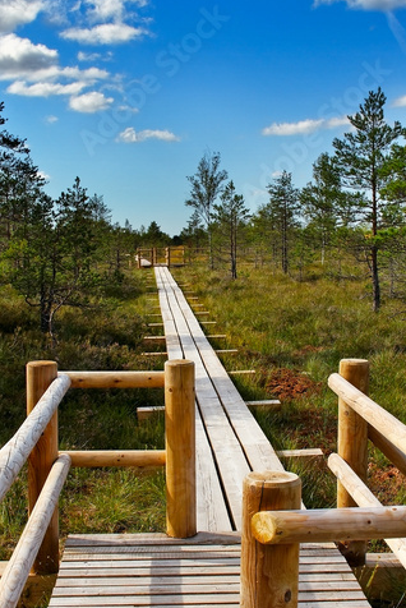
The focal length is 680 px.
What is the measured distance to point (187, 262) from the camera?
4981 cm

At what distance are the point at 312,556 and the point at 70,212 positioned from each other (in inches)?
389

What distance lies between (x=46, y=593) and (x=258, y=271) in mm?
32175

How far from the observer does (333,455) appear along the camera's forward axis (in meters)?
4.76

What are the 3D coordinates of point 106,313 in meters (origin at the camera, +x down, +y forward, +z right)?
(0.26, 17.07, -2.38)

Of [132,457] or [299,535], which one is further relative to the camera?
[132,457]

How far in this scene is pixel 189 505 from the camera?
4.81 metres

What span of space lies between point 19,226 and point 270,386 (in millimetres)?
6298

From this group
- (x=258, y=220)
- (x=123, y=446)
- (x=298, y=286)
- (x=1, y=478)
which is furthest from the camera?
(x=258, y=220)

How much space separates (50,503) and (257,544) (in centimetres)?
216

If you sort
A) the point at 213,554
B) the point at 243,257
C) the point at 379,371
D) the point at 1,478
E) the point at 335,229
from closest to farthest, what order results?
the point at 1,478, the point at 213,554, the point at 379,371, the point at 335,229, the point at 243,257

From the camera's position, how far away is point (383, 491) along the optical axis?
660 cm

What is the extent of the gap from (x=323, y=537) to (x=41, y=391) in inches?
117

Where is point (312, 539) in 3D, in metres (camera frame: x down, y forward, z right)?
(0.78, 2.20, 0.36)

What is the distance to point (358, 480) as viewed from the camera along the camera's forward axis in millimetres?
4244

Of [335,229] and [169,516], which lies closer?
[169,516]

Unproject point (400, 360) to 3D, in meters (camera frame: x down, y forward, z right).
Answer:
(1.06, 12.48, 3.64)

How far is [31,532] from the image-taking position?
349cm

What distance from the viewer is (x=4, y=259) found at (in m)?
13.7

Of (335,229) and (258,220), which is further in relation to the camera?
(258,220)

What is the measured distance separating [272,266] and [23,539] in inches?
1494

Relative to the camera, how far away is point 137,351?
43.8 ft

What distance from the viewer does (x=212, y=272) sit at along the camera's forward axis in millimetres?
34744
